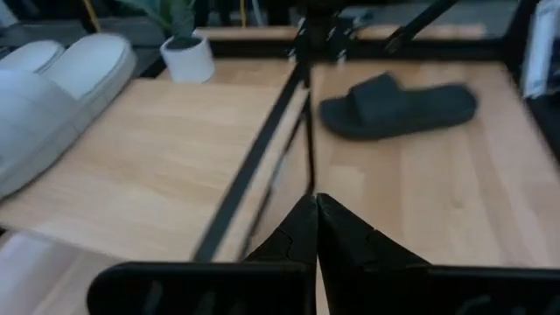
1. need width of the black slide
(Unit: centimetres) No need to be exact. Don't use digits.
nine centimetres
2. depth of the black slide
(Unit: centimetres) No need to be exact. Don't use digits.
forty-one centimetres
3. How long would the black slide be if I held it up to a ruler? (Unit: centimetres) No need to be exact. Don't use digits.
twenty-five centimetres
